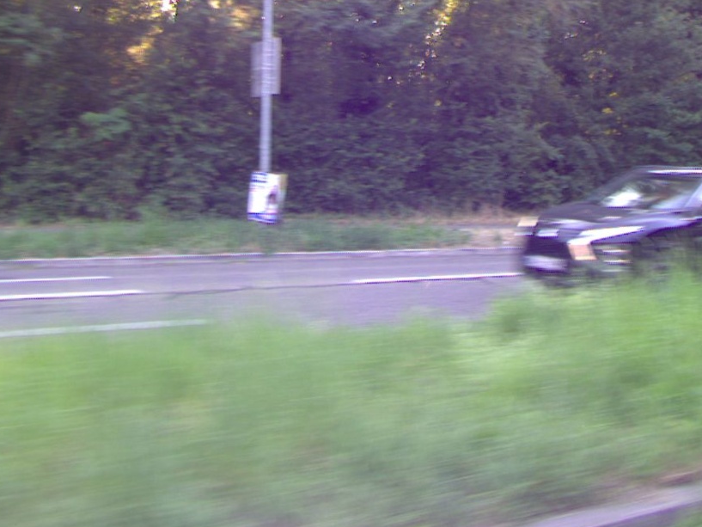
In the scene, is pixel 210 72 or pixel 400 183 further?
pixel 400 183

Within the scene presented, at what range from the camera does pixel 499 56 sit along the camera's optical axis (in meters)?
20.9

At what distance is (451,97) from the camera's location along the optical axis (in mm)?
21997

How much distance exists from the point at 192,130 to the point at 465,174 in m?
7.99

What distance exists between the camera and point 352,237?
15.7 meters

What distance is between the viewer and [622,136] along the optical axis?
25809mm

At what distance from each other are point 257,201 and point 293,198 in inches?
204

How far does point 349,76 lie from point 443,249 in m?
6.31

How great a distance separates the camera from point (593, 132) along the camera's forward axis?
2509cm

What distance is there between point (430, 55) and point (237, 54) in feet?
16.7

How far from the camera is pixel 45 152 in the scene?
1753 cm

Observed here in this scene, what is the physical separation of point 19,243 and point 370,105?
10.3 m

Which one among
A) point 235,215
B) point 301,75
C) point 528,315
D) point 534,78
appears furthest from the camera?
point 534,78

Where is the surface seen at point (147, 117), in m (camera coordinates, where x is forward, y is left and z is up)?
(18.26, 4.44, 3.08)

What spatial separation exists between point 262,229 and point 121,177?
4336mm

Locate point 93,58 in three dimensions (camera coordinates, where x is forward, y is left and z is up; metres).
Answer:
(19.63, 6.08, 4.65)

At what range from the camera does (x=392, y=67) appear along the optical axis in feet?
69.1

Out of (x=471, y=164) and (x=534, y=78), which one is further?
(x=534, y=78)

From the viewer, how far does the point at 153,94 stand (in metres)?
17.9

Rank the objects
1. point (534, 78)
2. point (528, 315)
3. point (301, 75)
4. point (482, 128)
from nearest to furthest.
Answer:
point (528, 315) < point (301, 75) < point (482, 128) < point (534, 78)

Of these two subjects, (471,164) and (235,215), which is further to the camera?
(471,164)

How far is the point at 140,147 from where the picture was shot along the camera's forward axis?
1835cm

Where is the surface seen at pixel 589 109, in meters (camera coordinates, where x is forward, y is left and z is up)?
(25.24, -7.20, 4.48)
